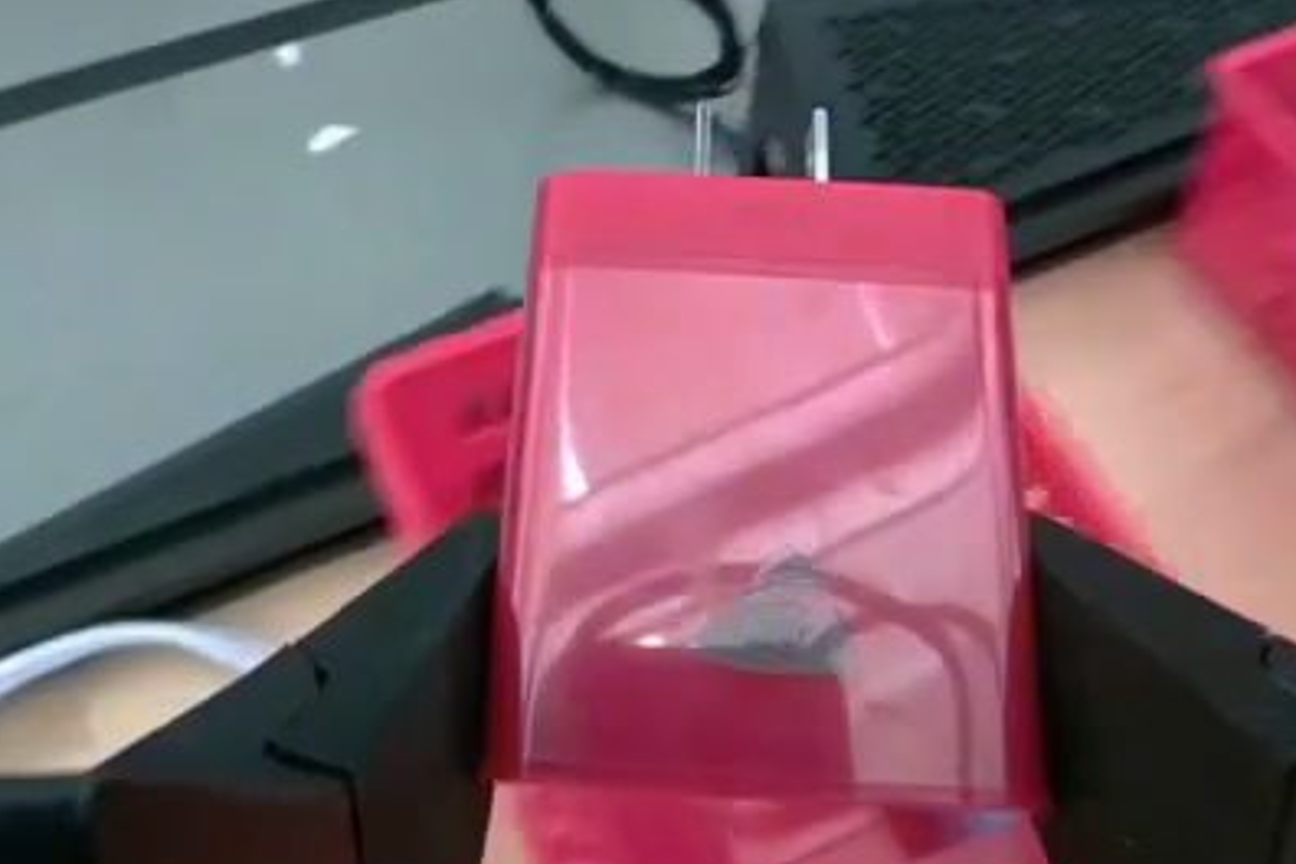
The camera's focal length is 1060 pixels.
<question>What would you say the width of the red block at (x=764, y=495) is? Tell me briefly.</question>
<answer>The red block at (x=764, y=495) is approximately 45 mm in width.</answer>
<question>Depth reading at the red block at (x=764, y=495)? Use a full sentence.</question>
<answer>The distance between the camera and the red block at (x=764, y=495) comes out to 94 mm.</answer>
